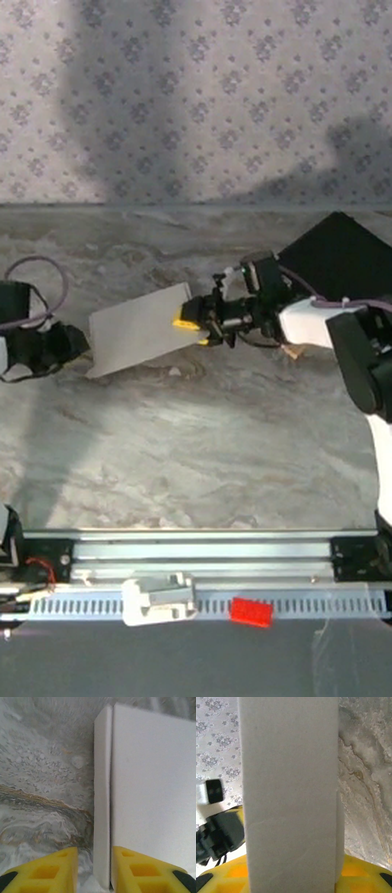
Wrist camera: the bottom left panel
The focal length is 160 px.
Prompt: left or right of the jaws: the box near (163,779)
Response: Right

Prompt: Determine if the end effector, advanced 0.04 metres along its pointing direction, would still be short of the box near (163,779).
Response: Yep

